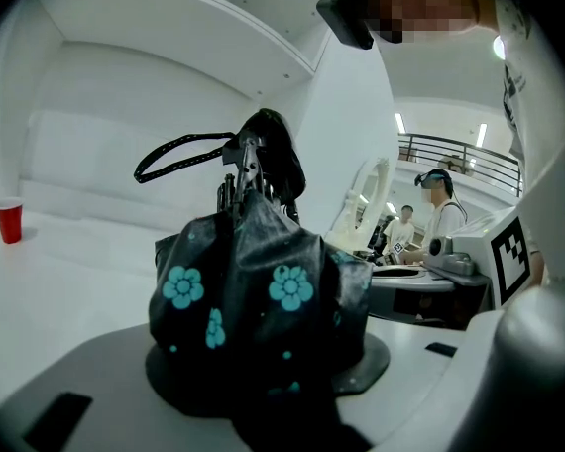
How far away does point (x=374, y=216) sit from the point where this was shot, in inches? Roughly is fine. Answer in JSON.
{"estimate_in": 53}

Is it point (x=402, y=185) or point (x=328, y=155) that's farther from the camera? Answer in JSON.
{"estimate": "point (x=402, y=185)"}

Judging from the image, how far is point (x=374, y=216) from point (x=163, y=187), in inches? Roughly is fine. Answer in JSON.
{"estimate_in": 63}

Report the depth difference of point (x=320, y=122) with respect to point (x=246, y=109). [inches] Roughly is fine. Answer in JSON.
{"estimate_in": 7}

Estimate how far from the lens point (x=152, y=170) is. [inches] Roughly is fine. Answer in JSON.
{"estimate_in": 13}

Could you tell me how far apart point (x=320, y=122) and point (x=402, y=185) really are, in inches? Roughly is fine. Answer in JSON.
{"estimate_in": 174}

